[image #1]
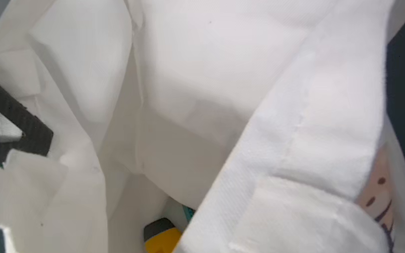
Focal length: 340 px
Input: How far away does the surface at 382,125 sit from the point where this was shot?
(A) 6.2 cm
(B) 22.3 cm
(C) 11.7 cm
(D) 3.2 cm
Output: C
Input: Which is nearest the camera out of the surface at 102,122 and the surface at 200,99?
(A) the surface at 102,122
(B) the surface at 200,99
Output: A
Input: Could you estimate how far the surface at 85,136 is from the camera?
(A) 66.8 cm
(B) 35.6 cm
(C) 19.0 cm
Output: C
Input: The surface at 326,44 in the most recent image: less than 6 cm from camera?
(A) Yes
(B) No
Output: B
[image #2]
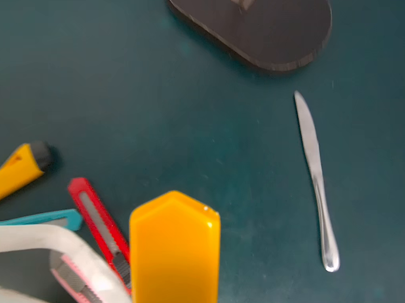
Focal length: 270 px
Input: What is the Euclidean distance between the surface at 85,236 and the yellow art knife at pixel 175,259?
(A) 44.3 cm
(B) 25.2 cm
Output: B
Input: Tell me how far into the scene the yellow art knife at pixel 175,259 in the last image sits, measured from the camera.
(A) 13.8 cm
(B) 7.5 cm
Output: B
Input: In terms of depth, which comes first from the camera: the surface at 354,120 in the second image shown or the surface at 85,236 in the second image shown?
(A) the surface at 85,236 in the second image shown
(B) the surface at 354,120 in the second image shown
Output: A
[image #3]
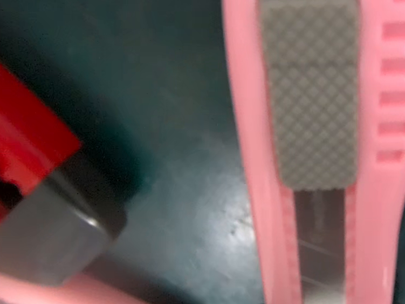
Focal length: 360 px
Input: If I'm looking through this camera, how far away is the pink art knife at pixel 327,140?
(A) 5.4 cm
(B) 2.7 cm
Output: A
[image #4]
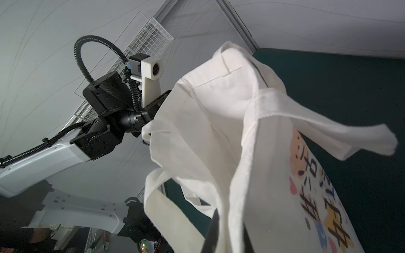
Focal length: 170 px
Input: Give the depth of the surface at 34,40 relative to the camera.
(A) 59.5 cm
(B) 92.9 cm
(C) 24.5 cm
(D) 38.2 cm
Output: A
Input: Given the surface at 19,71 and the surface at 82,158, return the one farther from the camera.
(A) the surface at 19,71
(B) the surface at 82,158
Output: A
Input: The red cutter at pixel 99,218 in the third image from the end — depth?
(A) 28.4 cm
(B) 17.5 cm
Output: A
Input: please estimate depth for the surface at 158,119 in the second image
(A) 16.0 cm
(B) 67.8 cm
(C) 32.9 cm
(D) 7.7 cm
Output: C
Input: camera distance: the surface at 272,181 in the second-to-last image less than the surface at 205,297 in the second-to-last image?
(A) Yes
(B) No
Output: A
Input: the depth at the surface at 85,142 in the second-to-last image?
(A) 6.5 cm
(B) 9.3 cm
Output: B
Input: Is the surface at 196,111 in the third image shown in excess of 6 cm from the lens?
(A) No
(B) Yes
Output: B
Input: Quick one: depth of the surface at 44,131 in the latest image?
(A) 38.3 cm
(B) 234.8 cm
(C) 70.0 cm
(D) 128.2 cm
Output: C
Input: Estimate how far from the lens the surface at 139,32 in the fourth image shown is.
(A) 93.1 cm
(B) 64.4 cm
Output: B
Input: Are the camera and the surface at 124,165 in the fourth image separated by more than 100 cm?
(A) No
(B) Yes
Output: A
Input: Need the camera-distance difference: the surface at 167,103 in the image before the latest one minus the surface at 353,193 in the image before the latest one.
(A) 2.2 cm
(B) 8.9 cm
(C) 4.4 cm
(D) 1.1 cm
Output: A
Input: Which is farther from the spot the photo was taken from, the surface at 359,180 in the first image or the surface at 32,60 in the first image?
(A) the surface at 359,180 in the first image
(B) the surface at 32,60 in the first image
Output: B
